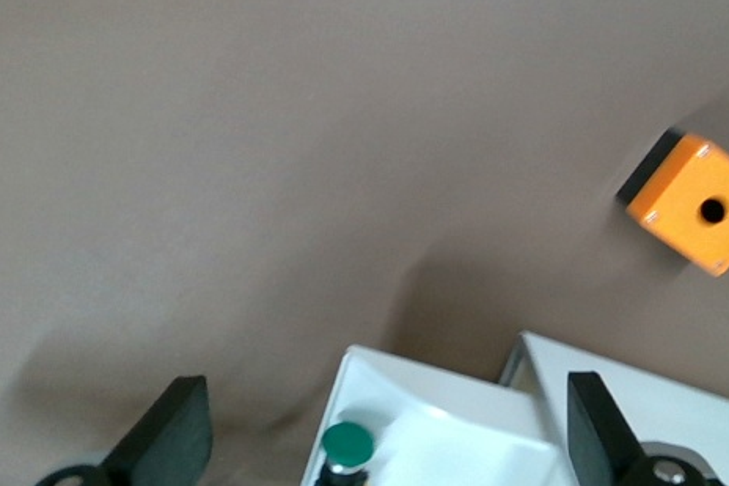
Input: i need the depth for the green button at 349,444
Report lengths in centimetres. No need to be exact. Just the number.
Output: 43
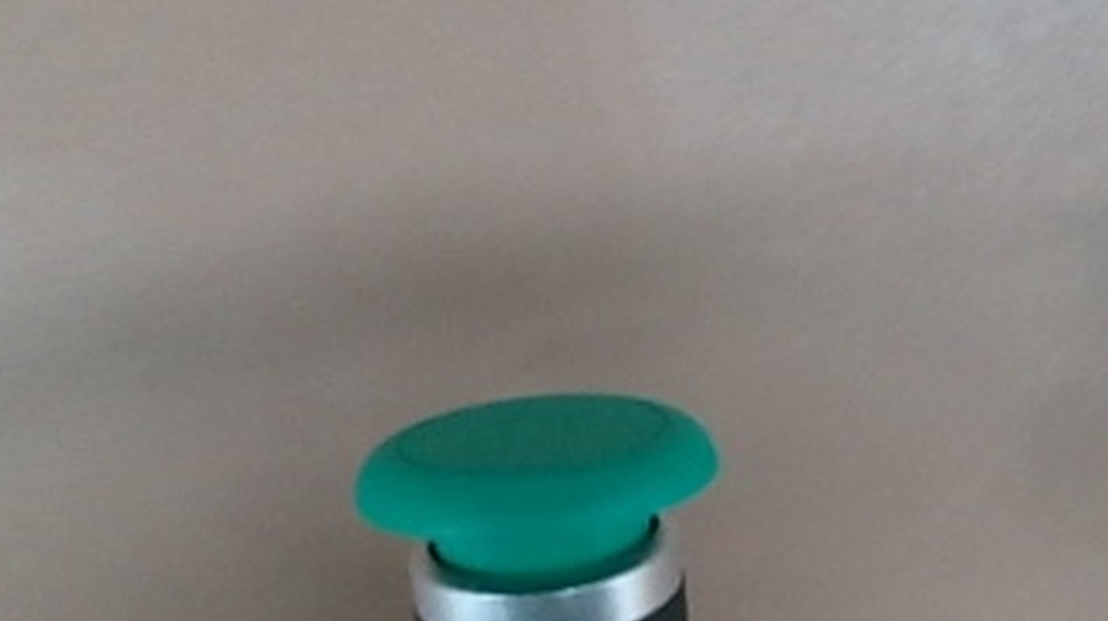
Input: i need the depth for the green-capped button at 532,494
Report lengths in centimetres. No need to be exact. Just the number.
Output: 13
